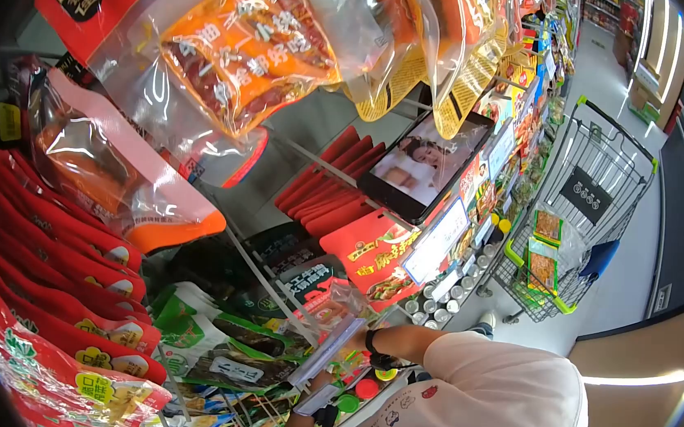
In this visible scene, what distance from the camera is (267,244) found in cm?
31.9

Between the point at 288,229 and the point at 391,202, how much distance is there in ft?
0.511

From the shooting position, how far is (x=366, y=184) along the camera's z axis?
9.41 inches

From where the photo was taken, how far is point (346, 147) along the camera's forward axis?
335 mm

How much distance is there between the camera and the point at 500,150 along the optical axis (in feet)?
0.784

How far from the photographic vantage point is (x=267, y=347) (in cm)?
36.2

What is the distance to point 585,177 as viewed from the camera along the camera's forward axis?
2.159 feet

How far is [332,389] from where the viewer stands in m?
0.337

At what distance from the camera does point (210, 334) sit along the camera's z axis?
242 millimetres

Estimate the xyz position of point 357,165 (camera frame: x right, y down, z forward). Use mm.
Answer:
(19, -59, 310)

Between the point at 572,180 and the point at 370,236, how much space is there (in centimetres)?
106.4

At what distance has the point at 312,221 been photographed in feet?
0.970

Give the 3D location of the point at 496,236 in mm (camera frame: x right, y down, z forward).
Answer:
(770, 120, 1087)

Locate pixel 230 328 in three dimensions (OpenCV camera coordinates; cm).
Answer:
(-15.8, 16.3, 30.7)
